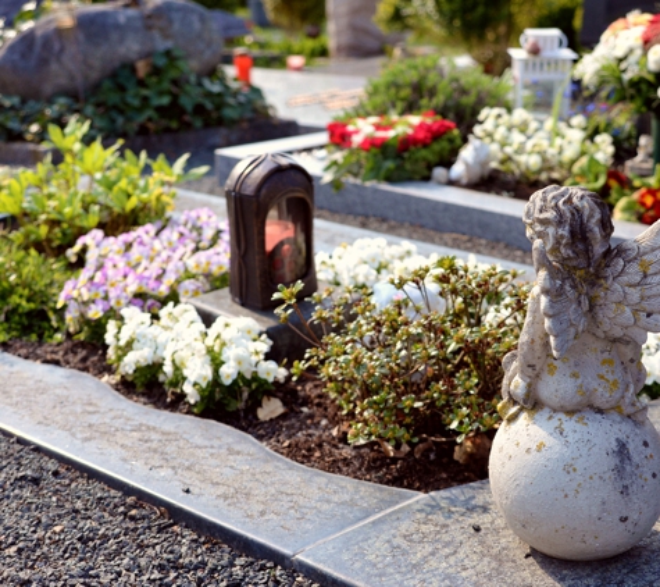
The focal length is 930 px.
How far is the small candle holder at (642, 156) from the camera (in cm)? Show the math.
Edges: (643, 134), (643, 176)
Actual span ≈ 30.5 cm
Span in the image = 176 − 134 = 42 px
Depth = focal length × actual span ÷ span in the image = 930 × 30.5 ÷ 42 = 675.4 cm
